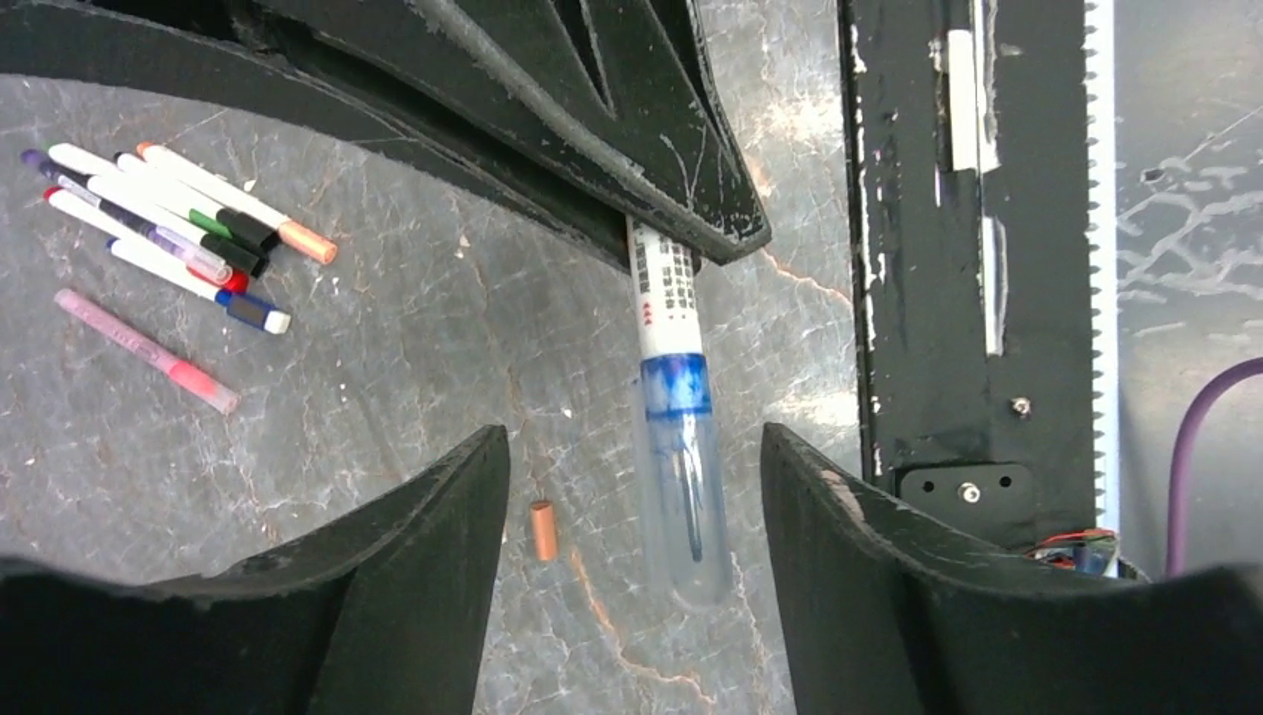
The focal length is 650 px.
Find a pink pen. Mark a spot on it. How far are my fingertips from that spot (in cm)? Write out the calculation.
Where the fingertips would meet: at (633, 440), depth: about 14.9 cm
Pink pen: at (182, 371), depth: about 36.5 cm
Forward = object depth - fingertip depth = 36.5 - 14.9 = 21.6 cm
Right of the fingertips: about -26.1 cm
Down from the fingertips: about -1.2 cm
Straight-line distance = sqrt(forward^2 + right^2 + down^2) = sqrt(21.6^2 + (-26.1)^2 + (-1.2)^2) = 33.9 cm
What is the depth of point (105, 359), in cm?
38.0
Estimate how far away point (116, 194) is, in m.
0.350
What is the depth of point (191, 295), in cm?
37.2
